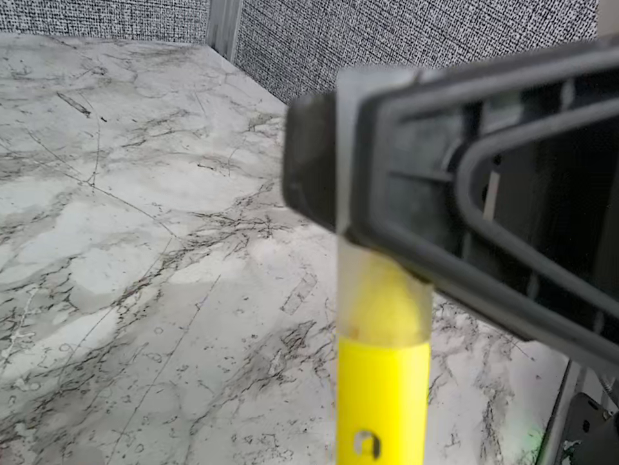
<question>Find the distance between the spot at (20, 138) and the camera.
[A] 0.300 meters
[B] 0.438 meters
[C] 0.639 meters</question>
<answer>[B] 0.438 meters</answer>
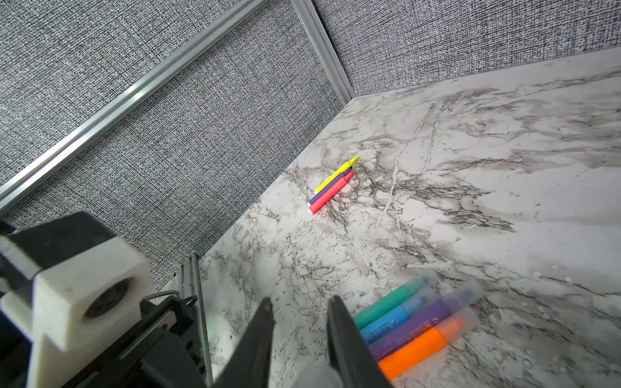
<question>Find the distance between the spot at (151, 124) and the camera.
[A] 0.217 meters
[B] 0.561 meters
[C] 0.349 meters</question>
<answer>[B] 0.561 meters</answer>
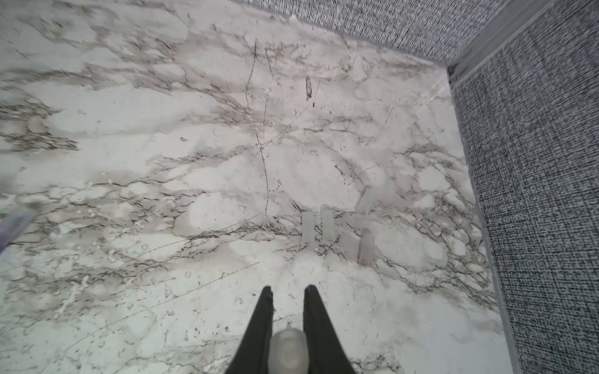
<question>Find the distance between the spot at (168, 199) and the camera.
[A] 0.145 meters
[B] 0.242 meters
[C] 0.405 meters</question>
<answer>[B] 0.242 meters</answer>
